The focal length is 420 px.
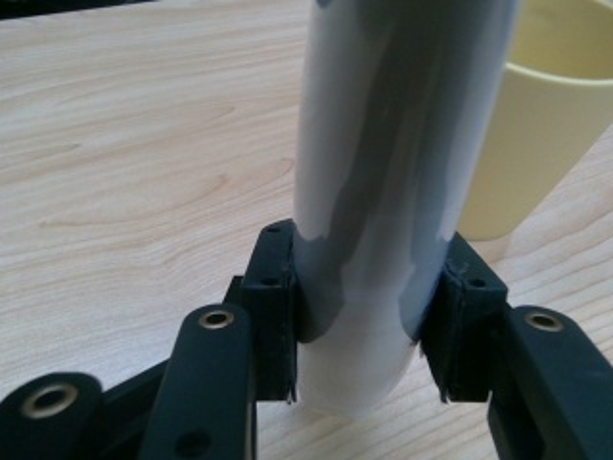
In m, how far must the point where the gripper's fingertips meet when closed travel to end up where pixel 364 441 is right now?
0.088

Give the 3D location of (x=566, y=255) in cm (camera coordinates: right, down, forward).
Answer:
(14.0, 1.4, 21.9)

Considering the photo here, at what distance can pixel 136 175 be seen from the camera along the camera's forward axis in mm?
240

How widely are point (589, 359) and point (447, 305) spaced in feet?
0.084

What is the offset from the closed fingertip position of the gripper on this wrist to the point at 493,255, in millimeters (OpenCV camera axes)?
(87, 6, 104)

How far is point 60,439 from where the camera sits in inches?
1.95

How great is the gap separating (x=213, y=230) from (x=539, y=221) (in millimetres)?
182

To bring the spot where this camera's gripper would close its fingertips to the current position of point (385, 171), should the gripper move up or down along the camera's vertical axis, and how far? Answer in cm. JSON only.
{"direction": "up", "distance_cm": 1.6}

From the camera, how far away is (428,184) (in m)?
0.063

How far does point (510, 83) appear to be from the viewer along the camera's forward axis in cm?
14.2

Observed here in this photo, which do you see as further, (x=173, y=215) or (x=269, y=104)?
(x=269, y=104)

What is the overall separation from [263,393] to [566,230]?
0.217 meters

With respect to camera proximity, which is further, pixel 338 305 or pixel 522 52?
pixel 522 52

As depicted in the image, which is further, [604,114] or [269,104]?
[269,104]

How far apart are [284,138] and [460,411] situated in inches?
7.16

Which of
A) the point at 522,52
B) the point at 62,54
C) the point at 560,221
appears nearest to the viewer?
the point at 522,52

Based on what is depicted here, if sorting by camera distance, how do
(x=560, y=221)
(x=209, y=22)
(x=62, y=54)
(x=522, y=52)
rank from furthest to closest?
1. (x=209, y=22)
2. (x=62, y=54)
3. (x=560, y=221)
4. (x=522, y=52)

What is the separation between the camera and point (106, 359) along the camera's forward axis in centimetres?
17.5

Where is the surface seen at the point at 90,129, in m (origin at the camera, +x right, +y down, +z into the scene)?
(-0.135, -0.063, 0.262)

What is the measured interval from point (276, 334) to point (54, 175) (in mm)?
216

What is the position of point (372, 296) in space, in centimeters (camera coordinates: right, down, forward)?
(1.2, 1.2, 7.7)

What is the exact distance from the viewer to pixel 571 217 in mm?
236

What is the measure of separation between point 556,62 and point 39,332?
27.1 centimetres

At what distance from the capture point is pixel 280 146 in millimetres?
262

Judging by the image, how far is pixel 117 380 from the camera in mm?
170

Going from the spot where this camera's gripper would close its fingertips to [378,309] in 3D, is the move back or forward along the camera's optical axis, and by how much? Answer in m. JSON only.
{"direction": "back", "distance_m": 0.034}

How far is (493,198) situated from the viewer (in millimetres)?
187
